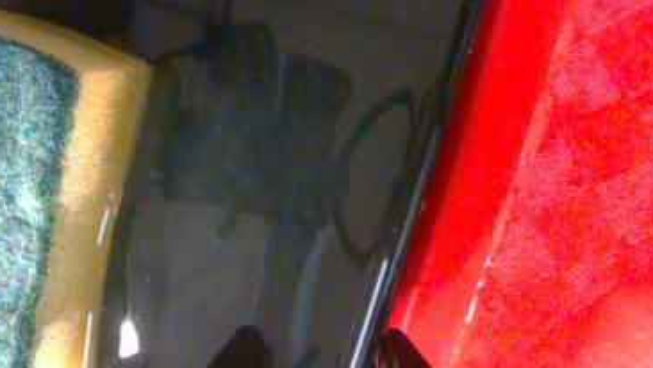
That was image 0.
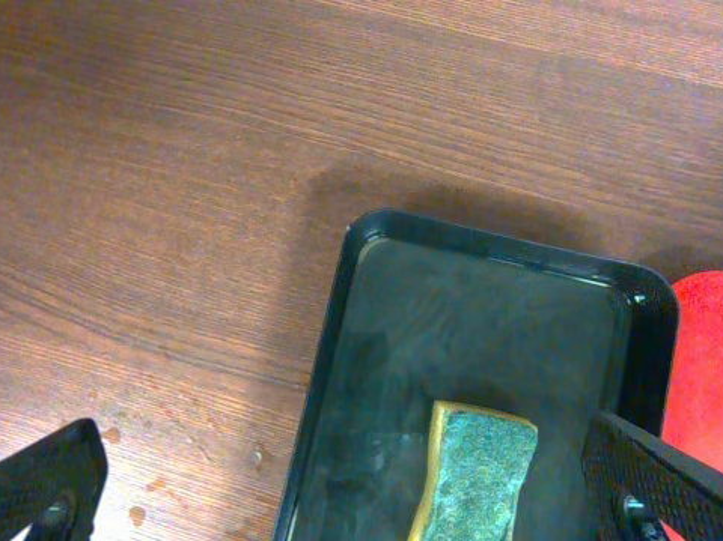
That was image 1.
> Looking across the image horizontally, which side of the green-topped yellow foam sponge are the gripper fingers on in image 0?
right
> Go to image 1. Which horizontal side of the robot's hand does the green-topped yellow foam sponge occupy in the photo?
right
